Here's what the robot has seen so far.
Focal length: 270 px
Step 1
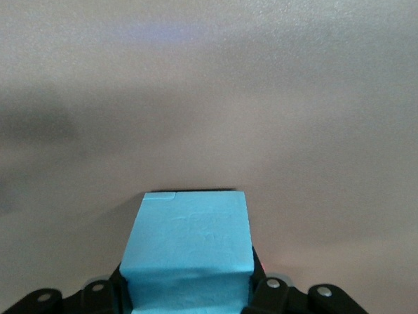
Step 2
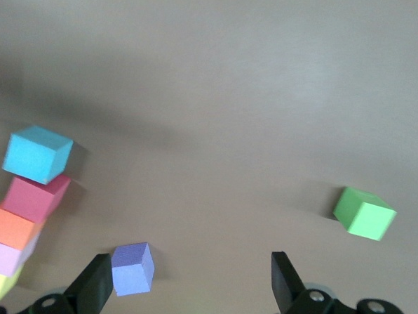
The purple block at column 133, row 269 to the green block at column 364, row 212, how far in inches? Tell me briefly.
15.6 in
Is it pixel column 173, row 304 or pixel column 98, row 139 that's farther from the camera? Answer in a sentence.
Pixel column 173, row 304 is more distant.
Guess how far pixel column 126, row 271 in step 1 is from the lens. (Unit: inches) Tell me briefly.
About 4.7 in.
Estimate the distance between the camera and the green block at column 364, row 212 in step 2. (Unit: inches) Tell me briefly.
17.4 in.
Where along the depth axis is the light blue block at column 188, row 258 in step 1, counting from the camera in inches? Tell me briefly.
Somewhere near 4.9 in.
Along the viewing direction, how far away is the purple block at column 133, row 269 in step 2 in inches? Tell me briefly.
Roughly 18.0 in from the viewpoint.
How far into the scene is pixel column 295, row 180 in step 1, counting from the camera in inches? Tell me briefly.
7.0 in or so.
